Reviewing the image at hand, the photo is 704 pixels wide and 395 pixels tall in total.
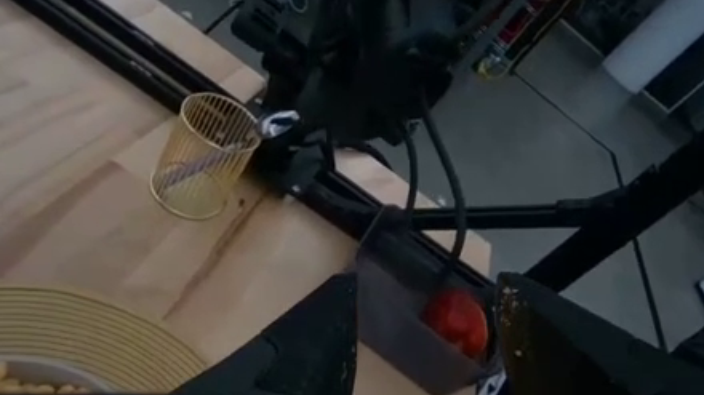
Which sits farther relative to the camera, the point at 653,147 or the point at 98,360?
the point at 653,147

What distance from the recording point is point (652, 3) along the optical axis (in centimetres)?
515.3

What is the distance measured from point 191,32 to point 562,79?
4.84 meters

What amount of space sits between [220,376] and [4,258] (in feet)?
1.44

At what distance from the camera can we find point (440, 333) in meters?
0.55

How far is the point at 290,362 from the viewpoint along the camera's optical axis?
0.07 metres

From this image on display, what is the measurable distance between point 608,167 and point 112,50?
427.0 cm

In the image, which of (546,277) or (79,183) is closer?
(79,183)

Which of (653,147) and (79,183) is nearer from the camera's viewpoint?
(79,183)

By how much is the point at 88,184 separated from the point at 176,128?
0.319 feet

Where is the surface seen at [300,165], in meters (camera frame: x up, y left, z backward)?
(0.039, 0.063, -0.650)

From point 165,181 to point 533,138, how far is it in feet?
11.38

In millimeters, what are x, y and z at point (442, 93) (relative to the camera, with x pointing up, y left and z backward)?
(71, -62, -352)

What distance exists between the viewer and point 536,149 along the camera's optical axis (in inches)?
139.25

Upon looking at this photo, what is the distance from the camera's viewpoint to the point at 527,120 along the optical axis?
380.5 centimetres

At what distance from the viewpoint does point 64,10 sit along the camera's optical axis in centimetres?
61.7

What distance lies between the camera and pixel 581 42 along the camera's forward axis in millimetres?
5681

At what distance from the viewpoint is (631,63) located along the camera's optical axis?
5268 millimetres

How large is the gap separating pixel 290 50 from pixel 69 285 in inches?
10.28

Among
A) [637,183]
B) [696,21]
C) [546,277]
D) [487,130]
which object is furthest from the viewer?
[696,21]

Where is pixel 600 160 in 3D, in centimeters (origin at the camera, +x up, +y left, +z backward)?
(30.7, -207.0, -417.3)

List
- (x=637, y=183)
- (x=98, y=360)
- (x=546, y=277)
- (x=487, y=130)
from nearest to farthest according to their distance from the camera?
(x=98, y=360), (x=637, y=183), (x=546, y=277), (x=487, y=130)

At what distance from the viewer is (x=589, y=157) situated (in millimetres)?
4051
